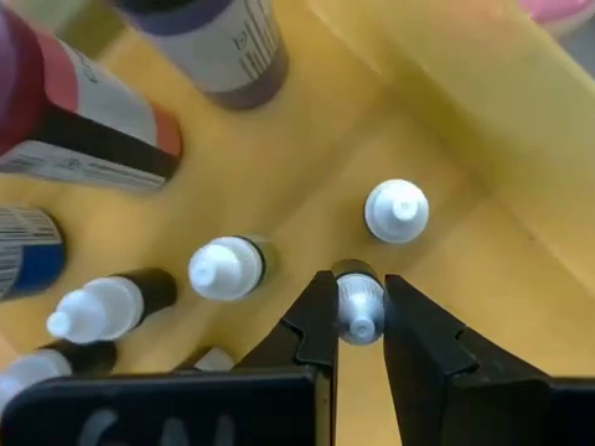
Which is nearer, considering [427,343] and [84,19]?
[427,343]

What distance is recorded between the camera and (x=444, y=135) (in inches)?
5.37

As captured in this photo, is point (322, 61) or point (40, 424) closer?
point (40, 424)

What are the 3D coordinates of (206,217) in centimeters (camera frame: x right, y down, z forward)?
(-3.3, -0.2, 14.9)

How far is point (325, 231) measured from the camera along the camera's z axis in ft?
0.470

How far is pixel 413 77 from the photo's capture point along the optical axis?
0.128m

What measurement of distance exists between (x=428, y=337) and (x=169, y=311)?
10.7cm

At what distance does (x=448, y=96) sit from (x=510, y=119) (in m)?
0.023

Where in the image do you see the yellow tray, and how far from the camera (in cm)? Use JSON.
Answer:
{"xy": [579, 186], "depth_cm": 9.7}

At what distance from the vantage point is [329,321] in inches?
3.00

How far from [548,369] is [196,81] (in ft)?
0.492

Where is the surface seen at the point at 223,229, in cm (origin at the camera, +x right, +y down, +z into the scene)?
(-2.6, 0.2, 14.8)

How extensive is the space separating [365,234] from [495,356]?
82 millimetres

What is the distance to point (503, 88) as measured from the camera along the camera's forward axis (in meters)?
0.093

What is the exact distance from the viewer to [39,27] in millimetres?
89

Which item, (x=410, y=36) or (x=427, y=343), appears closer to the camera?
(x=427, y=343)

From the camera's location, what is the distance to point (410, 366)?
78 millimetres

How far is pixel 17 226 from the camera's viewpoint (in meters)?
0.136
